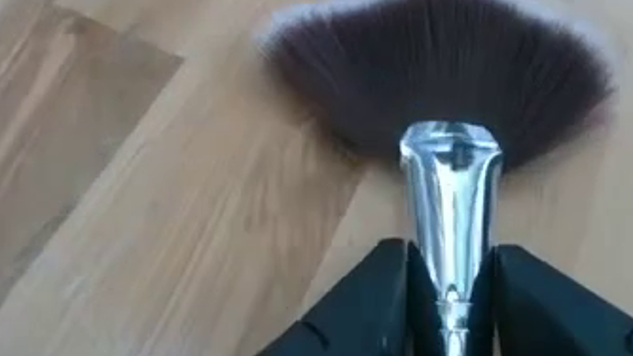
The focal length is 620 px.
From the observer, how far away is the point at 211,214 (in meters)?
0.106

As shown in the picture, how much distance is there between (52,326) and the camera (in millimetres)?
100

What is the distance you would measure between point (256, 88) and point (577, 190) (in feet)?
0.205

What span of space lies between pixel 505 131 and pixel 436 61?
0.020 meters

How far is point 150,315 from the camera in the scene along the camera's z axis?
0.329 feet

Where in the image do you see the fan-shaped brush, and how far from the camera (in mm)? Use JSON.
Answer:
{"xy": [438, 61], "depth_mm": 123}

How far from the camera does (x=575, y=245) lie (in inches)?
4.12

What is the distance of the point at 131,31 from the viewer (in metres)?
0.120

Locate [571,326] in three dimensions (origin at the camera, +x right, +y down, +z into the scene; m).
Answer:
(0.031, 0.018, 0.071)

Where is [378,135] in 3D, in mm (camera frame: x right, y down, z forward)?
(12, -8, 117)

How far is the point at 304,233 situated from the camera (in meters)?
0.106

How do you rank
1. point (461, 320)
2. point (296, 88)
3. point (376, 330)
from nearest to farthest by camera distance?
point (376, 330) → point (461, 320) → point (296, 88)

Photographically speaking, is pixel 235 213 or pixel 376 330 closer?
pixel 376 330

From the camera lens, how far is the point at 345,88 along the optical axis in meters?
0.120

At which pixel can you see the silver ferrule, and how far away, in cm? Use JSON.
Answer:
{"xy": [448, 286], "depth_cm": 9.9}

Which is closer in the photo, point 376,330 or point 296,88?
point 376,330

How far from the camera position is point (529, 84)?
0.393ft

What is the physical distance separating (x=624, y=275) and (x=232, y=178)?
2.77 inches

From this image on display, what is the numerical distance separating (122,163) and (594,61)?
0.093m
